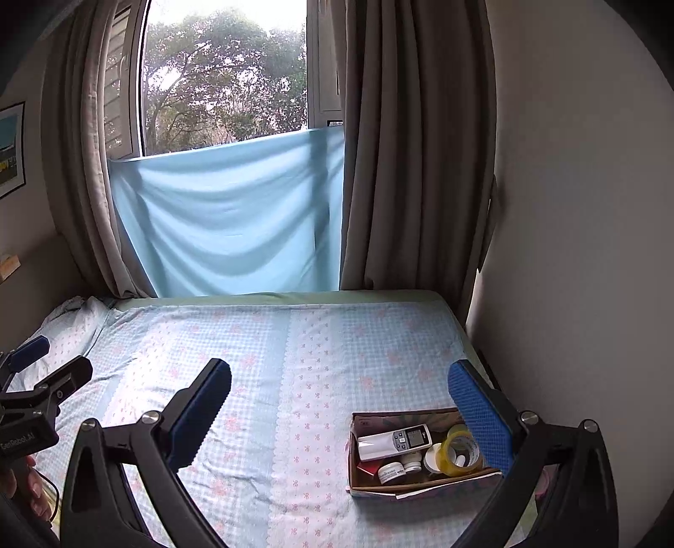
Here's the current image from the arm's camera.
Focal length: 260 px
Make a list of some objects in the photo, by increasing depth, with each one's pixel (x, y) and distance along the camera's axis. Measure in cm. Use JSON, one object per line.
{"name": "yellow tape roll", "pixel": [458, 438], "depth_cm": 43.6}
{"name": "white remote control", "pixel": [401, 441], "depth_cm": 46.2}
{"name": "cardboard box", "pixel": [439, 422], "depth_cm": 50.0}
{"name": "gray curtain", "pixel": [416, 77], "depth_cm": 60.5}
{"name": "light blue cloth", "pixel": [261, 214], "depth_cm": 107.1}

